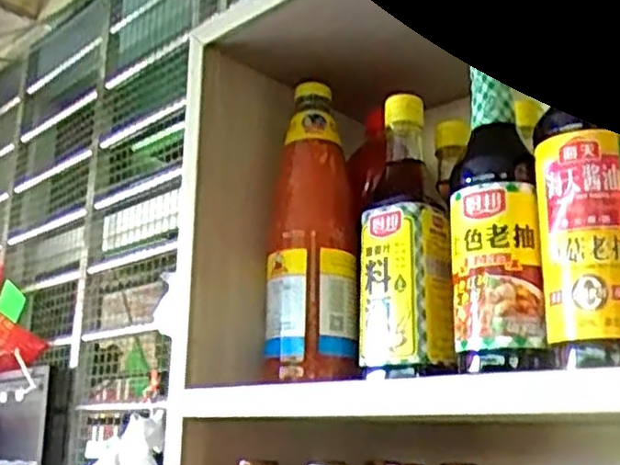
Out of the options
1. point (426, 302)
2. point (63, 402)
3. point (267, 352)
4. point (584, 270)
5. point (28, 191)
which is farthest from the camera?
point (28, 191)

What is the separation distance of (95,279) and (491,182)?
113.3 centimetres

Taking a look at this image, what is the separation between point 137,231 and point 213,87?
1646 mm

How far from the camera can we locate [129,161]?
176.4 centimetres

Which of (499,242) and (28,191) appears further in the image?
(28,191)

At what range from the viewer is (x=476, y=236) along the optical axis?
1.631ft

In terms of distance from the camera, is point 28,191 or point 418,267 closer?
point 418,267

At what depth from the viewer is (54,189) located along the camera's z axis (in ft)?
9.237

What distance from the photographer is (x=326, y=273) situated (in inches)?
23.58

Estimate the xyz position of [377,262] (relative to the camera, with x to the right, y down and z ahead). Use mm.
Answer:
(53, 24, 577)

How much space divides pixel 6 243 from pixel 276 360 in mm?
1889

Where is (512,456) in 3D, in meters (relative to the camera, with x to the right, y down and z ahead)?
(0.167, 0.185, 0.601)

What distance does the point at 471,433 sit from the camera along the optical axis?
623 mm

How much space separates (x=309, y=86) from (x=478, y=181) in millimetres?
251

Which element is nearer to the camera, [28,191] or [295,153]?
[295,153]

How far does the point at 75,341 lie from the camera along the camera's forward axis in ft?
4.724

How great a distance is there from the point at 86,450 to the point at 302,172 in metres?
0.813

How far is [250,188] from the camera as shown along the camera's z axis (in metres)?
0.665

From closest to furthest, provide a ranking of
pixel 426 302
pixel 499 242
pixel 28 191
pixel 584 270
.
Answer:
pixel 584 270, pixel 499 242, pixel 426 302, pixel 28 191

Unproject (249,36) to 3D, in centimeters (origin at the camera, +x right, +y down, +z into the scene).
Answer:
(-5.7, -18.3, 68.8)

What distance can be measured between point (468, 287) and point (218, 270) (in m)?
0.223

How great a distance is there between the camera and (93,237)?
156.7cm

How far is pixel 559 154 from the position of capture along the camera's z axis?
47.3 centimetres
